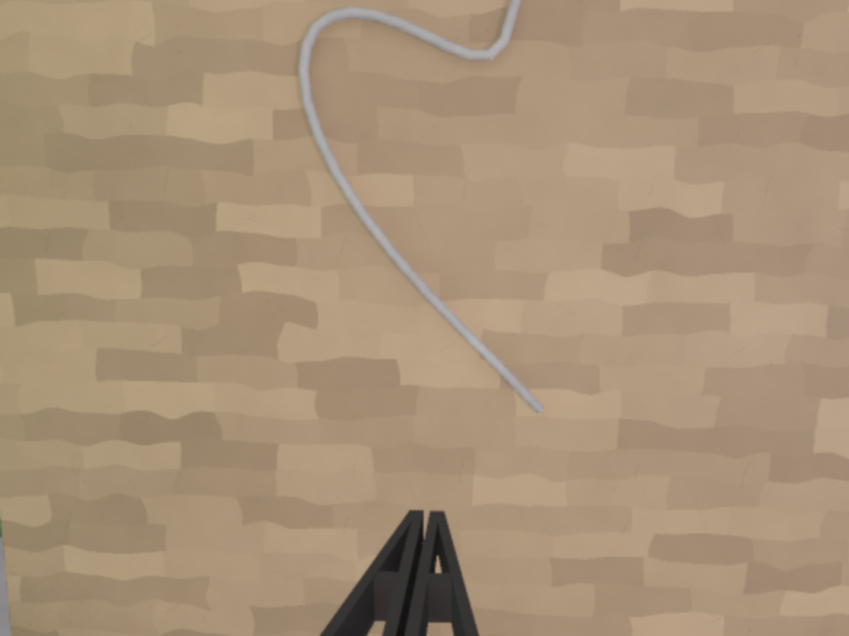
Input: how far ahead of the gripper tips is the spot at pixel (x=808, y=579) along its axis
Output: about 27.1 cm
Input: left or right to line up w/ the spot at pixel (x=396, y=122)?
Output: left
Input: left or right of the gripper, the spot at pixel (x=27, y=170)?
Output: left
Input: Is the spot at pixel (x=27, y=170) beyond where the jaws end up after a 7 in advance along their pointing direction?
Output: yes
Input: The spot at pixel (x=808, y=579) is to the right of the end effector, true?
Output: yes
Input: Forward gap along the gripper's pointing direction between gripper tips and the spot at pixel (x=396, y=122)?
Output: about 26.9 cm
